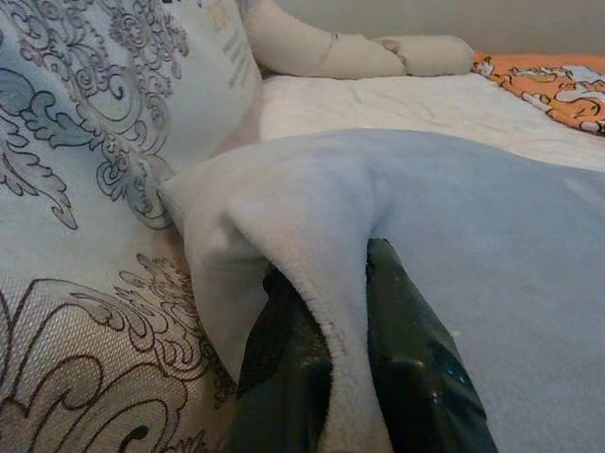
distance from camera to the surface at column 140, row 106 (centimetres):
34
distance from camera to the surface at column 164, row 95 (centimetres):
40
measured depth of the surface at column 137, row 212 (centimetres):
28
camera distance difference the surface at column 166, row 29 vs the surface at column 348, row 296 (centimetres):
37
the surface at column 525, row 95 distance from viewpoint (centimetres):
101
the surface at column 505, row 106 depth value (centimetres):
97
